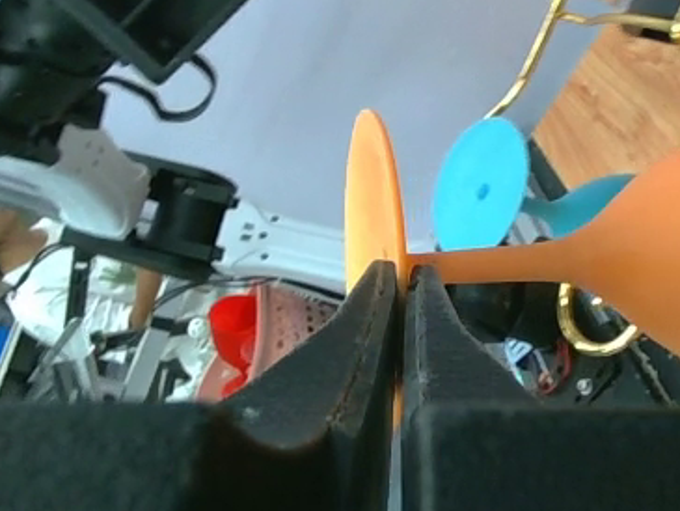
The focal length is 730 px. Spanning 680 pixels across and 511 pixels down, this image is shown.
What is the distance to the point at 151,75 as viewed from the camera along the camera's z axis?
27.7cm

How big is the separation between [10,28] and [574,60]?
0.657m

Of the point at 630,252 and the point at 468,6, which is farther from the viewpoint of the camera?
the point at 468,6

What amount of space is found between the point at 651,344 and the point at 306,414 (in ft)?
1.877

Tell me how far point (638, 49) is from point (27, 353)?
4.206 m

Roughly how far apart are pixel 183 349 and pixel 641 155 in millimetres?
1286

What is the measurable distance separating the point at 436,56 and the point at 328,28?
13.3 centimetres

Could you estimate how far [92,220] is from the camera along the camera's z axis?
0.593 metres

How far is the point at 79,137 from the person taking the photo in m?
0.488

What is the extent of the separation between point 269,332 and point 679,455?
959 millimetres

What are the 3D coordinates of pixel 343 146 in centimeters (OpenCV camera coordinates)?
(0.6, -13.7, 90.9)

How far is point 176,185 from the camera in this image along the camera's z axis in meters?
0.635

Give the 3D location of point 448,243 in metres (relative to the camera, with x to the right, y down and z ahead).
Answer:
(0.056, -0.006, 0.370)

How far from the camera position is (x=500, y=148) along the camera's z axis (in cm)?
34.7

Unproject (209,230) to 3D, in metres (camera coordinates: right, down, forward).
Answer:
(-0.108, -0.023, 0.633)

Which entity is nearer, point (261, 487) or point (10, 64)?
point (261, 487)

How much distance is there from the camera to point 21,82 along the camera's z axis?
0.362 meters

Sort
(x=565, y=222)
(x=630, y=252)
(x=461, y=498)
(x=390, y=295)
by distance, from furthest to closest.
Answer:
1. (x=565, y=222)
2. (x=630, y=252)
3. (x=390, y=295)
4. (x=461, y=498)

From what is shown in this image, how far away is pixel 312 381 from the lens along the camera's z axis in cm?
8.9

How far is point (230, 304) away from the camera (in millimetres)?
1074

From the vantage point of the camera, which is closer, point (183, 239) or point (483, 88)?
point (183, 239)

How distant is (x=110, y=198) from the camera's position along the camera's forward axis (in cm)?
56.9

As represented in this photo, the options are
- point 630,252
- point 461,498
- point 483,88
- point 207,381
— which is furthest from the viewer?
point 207,381
